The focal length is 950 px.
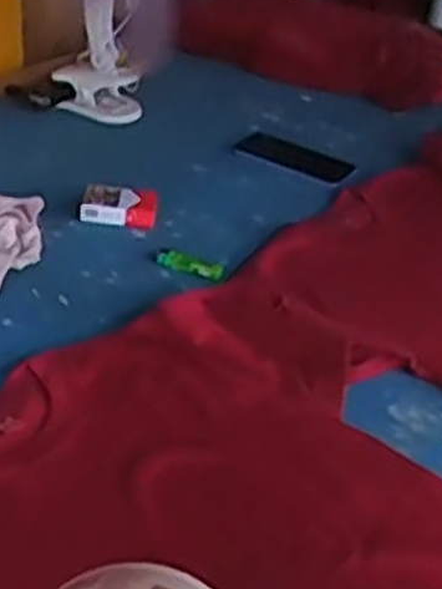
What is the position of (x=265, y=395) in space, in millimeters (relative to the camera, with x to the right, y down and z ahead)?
(42, 96, 902)

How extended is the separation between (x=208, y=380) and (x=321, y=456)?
13.3 cm

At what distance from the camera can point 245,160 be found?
1370mm

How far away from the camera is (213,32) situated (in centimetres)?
168.6

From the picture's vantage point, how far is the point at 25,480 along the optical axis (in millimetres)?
763

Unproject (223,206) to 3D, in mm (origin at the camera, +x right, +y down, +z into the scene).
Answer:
(2, -112, 1233)

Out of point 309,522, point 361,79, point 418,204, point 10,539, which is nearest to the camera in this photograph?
point 10,539

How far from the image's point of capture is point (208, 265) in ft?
3.612

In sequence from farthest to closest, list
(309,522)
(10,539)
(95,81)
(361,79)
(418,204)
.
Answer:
(361,79) → (95,81) → (418,204) → (309,522) → (10,539)

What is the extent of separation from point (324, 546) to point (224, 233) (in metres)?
0.501

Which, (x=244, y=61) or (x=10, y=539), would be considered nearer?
(x=10, y=539)

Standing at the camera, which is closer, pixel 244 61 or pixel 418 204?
pixel 418 204

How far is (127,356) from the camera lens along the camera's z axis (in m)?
0.914

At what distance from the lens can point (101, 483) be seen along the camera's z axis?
77.1 cm

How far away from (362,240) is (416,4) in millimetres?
1564

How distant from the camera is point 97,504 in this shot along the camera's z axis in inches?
29.51

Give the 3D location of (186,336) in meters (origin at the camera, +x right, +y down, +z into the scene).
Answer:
(-0.035, 0.042, 0.942)

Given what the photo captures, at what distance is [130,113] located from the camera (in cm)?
144.8

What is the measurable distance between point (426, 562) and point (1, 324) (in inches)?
18.56

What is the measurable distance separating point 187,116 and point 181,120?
0.014 m

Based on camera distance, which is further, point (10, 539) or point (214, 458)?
point (214, 458)

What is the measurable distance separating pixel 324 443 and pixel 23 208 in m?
0.461

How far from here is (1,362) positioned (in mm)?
920
